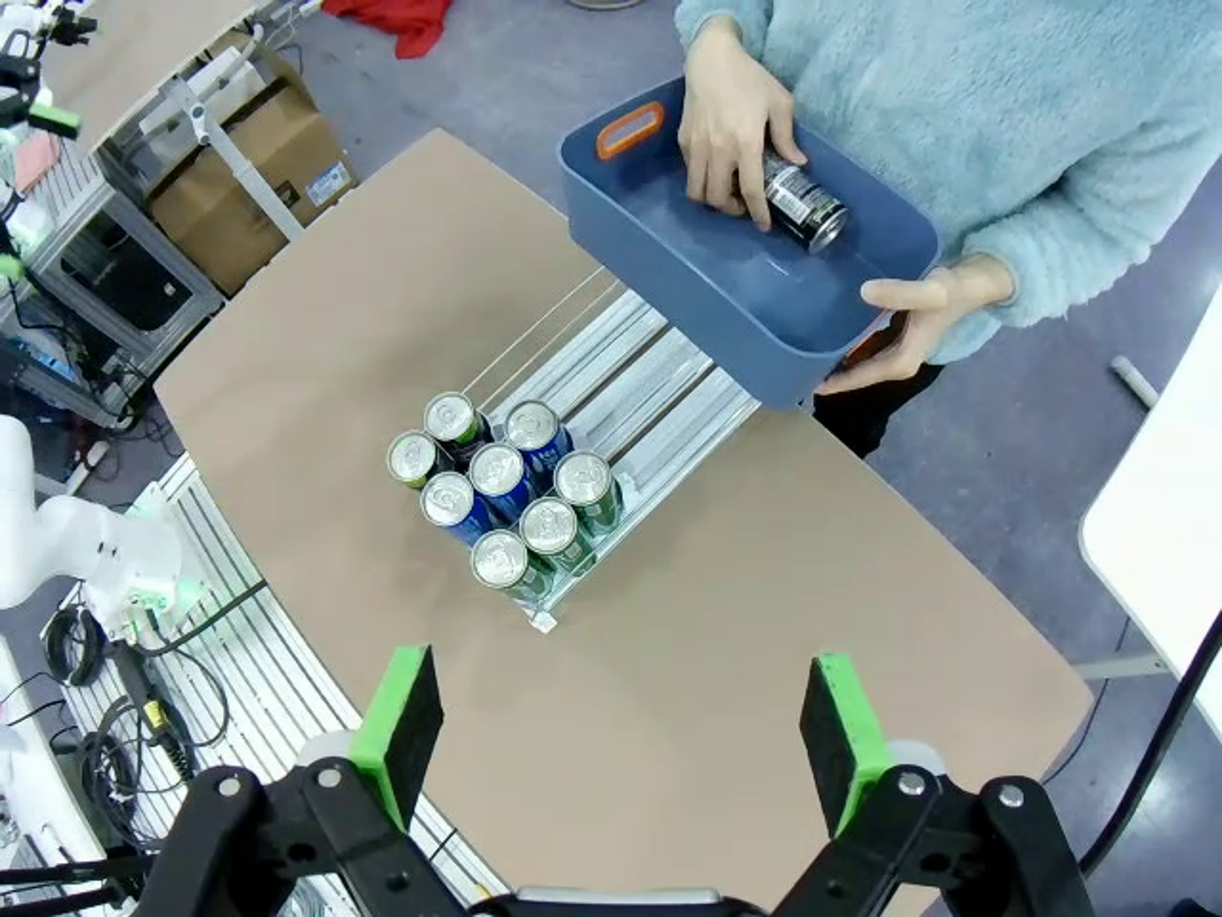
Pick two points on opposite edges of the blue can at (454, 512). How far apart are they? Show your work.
Real span ≈ 4.4 cm
Opposite edges: (441, 526), (475, 492)
Span in the image = √((475 - 441)² + (526 - 492)²) = 48 px
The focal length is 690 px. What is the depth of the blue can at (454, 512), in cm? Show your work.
Depth = focal length · real span / span in the image = 690 · 4.4 / 48 = 63.3 cm
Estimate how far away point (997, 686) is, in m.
0.645
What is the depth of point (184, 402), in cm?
85.9
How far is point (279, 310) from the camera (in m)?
0.883
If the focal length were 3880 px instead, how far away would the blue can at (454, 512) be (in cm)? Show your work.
Depth = focal length · real span / span in the image = 3880 · 4.4 / 48 = 355.7 cm
